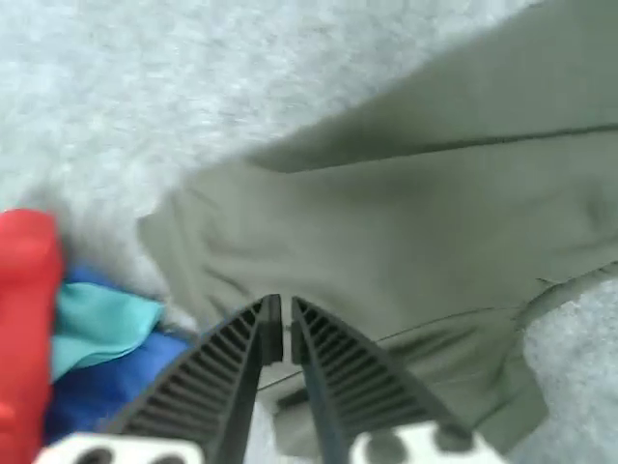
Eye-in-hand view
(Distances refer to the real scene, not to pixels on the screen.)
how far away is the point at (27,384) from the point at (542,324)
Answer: That's roughly 24.0 centimetres.
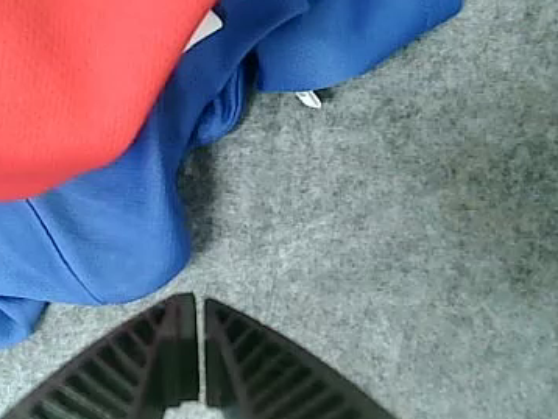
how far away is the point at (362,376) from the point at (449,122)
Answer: That's roughly 9.0 centimetres.
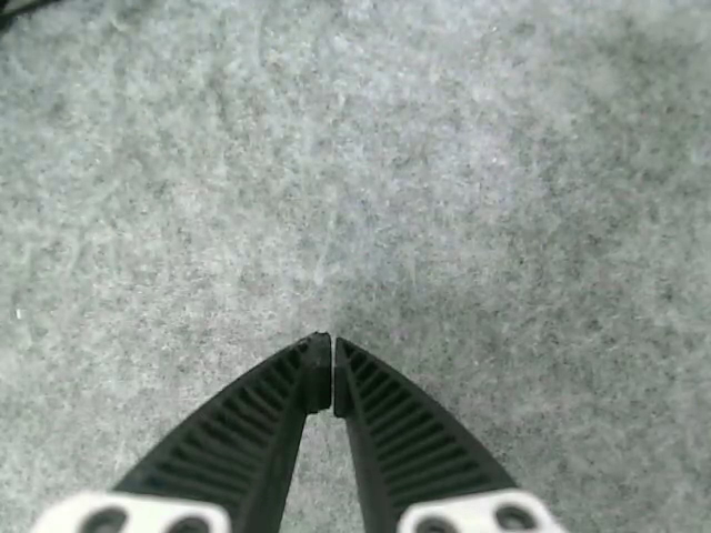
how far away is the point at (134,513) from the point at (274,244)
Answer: That's roughly 8.4 centimetres.
